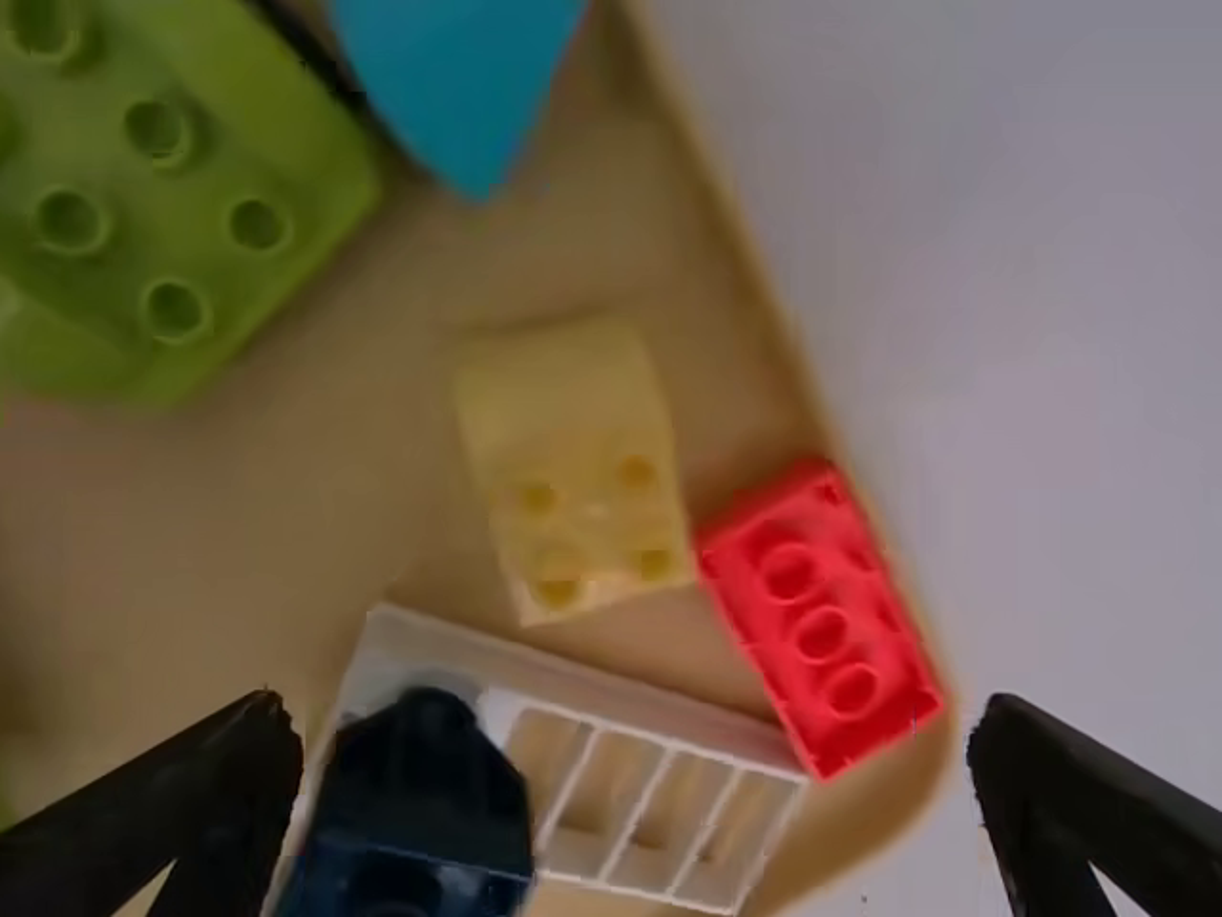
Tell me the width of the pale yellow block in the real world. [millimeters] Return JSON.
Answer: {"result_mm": 36}
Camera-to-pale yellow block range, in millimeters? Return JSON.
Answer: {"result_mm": 132}
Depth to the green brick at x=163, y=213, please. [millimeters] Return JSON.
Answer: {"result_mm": 102}
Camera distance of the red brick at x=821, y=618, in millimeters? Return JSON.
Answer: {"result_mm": 158}
